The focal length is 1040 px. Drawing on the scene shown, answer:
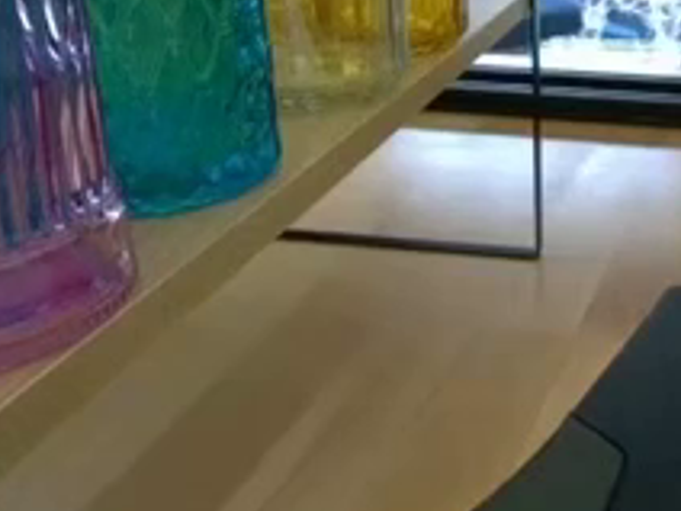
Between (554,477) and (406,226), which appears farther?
(406,226)

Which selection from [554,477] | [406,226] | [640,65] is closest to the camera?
[554,477]

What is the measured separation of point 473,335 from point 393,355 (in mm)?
38

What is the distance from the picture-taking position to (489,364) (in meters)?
0.467

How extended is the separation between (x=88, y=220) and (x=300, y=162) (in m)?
0.081

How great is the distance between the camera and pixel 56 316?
233 millimetres

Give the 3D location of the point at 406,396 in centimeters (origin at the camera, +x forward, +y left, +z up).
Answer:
(45.4, -3.0, -5.9)

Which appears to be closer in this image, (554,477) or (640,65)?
(554,477)

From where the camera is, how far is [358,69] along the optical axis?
35.4cm

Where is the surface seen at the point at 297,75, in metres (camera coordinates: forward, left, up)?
(0.353, 0.013, 0.060)

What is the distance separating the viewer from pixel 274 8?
34.5cm

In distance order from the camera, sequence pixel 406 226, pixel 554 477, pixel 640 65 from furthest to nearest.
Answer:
pixel 640 65 → pixel 406 226 → pixel 554 477

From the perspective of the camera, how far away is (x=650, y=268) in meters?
0.532

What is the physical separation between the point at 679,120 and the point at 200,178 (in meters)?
0.528

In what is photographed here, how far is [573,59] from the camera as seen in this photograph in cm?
83.0

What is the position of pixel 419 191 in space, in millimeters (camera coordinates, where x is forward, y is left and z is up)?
(661, -50, 40)

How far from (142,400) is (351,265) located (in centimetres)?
14.2

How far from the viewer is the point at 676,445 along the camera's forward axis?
2.68 inches

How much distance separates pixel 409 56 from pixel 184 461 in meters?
0.177

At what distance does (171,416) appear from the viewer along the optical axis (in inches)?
18.23

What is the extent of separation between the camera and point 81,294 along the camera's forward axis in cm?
23.6

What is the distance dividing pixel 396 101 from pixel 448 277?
0.211 metres

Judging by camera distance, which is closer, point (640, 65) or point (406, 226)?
point (406, 226)
